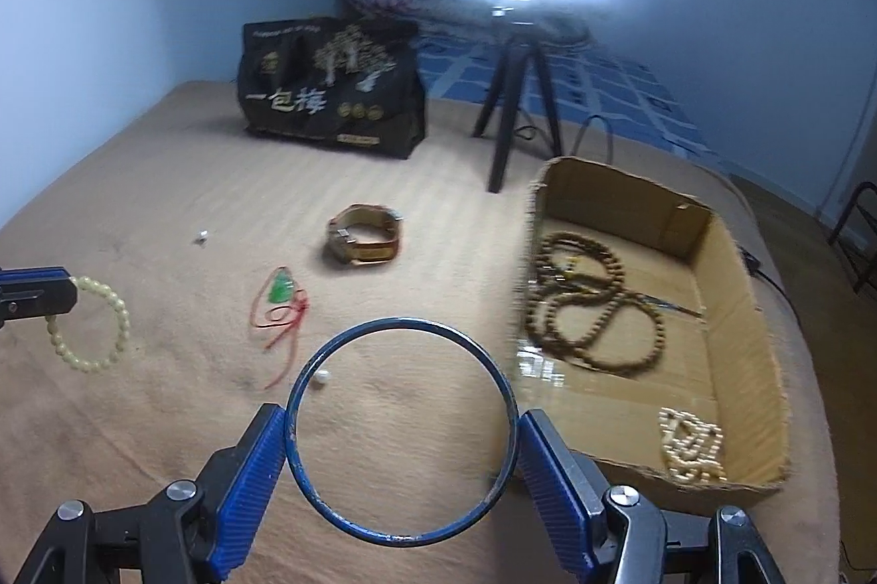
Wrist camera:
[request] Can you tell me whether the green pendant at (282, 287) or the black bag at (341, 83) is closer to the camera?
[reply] The green pendant
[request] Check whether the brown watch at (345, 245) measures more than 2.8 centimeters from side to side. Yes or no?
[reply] Yes
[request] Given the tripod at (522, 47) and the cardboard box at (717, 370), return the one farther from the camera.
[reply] The tripod
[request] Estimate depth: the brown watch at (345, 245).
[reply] Approx. 30.4 centimeters
